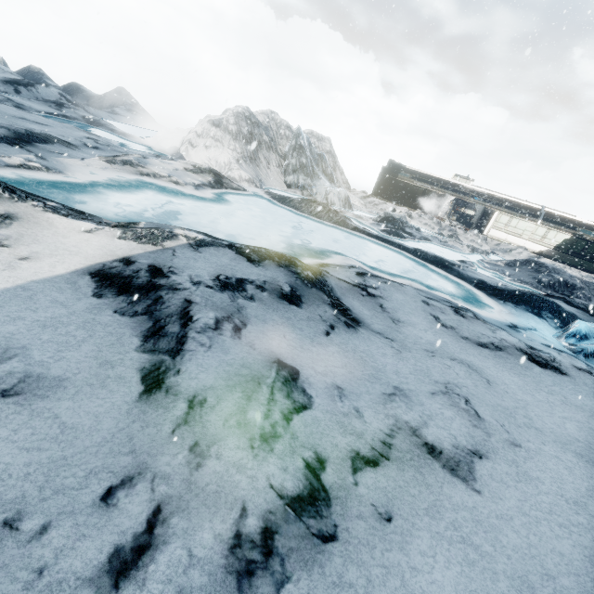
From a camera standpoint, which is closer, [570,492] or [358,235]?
[570,492]

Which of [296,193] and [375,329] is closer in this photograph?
[375,329]

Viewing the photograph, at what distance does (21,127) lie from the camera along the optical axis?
12.5 metres

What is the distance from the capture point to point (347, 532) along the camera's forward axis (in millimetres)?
2635

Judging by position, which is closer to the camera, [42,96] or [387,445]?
[387,445]

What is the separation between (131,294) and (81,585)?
11.2 ft

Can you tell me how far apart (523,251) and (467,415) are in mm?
33096

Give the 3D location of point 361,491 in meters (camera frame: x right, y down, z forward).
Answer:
(0.65, 1.96, 2.99)

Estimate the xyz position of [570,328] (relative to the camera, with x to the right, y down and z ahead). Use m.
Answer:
(9.47, 1.08, 10.29)

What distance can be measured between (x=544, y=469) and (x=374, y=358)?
106 inches

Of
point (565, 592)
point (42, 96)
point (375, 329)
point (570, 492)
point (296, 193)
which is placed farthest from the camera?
point (42, 96)

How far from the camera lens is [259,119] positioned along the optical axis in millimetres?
28359

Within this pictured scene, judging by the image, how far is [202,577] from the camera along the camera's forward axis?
2023 millimetres

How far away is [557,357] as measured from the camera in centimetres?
770

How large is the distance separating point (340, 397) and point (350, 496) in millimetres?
1239

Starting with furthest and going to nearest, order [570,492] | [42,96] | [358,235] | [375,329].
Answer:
[42,96]
[358,235]
[375,329]
[570,492]

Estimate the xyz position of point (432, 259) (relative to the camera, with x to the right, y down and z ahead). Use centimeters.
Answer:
(717, -200, 1577)

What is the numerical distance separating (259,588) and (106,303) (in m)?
3.82

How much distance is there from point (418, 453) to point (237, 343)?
2702 mm

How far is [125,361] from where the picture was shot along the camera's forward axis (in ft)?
11.4

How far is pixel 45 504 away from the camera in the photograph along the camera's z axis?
2197mm

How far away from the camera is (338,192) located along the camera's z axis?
2619 centimetres

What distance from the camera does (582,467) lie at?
4414mm
